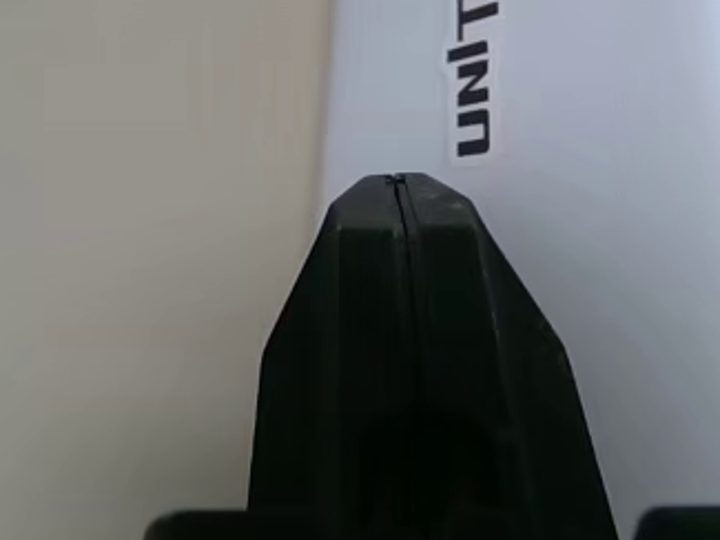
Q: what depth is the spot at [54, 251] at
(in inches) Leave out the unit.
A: 7.4
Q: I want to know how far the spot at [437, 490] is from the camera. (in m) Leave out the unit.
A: 0.079
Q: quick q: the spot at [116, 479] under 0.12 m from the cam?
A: no
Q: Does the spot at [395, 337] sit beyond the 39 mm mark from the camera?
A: yes
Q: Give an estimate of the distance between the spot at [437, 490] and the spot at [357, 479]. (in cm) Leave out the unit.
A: 0.9
